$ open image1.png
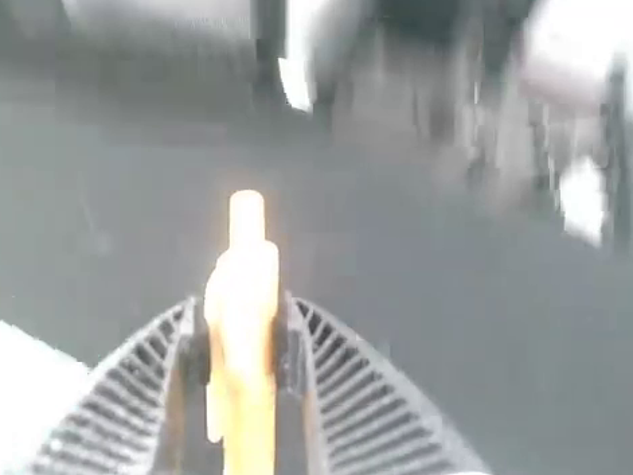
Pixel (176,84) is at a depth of 55.3 cm.
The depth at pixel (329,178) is 50.2 cm.
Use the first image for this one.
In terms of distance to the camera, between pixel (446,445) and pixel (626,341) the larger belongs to pixel (626,341).
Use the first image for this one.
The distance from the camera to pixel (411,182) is 51.3 cm.
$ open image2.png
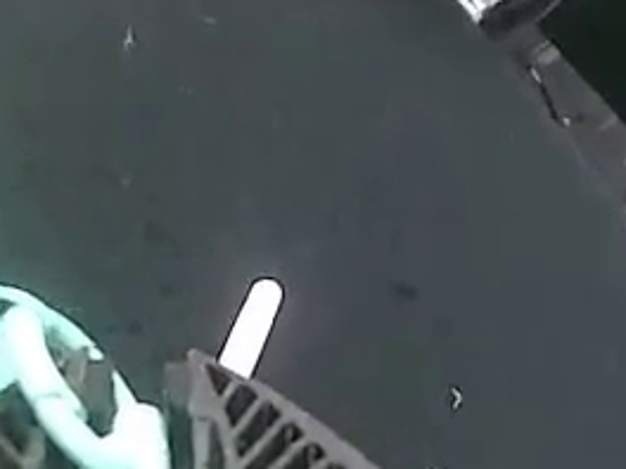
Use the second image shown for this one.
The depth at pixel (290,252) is 41.9 cm.
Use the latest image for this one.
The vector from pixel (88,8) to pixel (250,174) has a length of 9.3 cm.
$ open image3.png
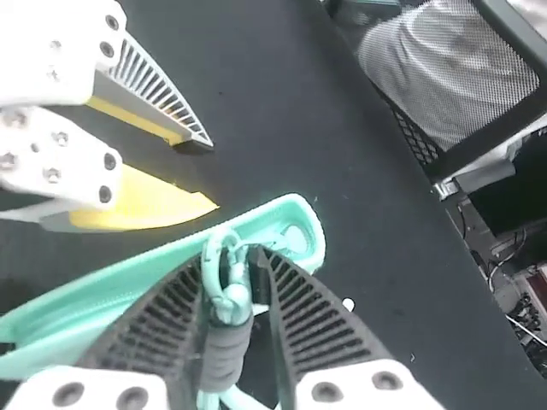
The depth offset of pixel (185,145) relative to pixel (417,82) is -49.3 cm.
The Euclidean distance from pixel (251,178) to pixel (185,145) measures 21.9 cm.
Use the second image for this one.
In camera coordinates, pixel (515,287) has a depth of 46.8 cm.
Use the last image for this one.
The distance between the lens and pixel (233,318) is 12.1 cm.
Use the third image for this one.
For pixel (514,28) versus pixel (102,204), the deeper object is pixel (514,28).
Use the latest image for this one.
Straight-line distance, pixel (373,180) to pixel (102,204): 39.7 cm.
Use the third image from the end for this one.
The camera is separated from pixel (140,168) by 48.1 cm.
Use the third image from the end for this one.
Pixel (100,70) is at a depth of 55.1 cm.
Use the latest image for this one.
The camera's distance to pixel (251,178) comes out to 40.9 cm.
